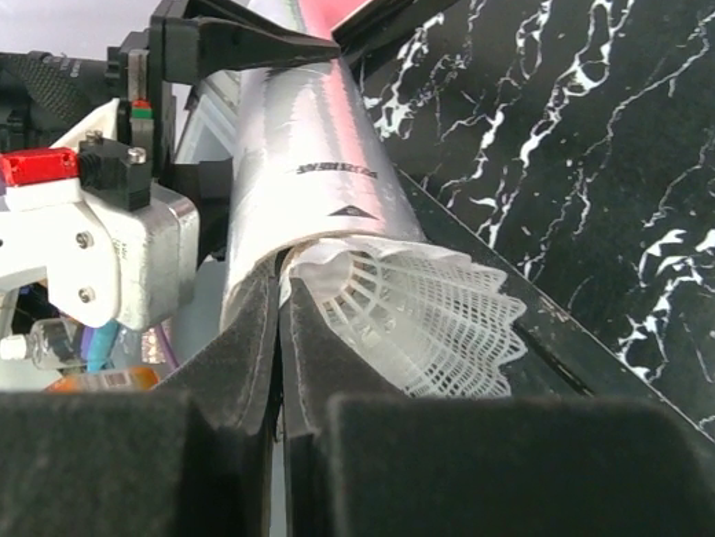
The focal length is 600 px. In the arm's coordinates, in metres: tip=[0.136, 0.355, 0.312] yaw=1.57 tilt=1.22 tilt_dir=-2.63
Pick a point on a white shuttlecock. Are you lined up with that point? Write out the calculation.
White shuttlecock: pixel (413, 304)
Going straight down, the gripper lands at: (704, 283)
Gap right in the picture ~ 0.001 m
Gap up in the picture ~ -0.004 m
Picture right, in the arm's axes = (cos(yaw), sin(yaw)) = (cos(1.57), sin(1.57)) = (0.001, 1.000)
Picture up, in the arm's axes = (-sin(yaw), cos(yaw)) = (-1.000, 0.001)
Move = gap right * picture right + gap up * picture up = 0.001 * (0.001, 1.000) + (-0.004) * (-1.000, 0.001) = (0.004, 0.001) m
New position = tip + move = (0.136, 0.355) + (0.004, 0.001) = (0.140, 0.356) m
Length of the move = sqrt(0.004**2 + 0.001**2) = 0.004 m
Lined up (within 0.02 m)? 0.004 < 0.02, so yes
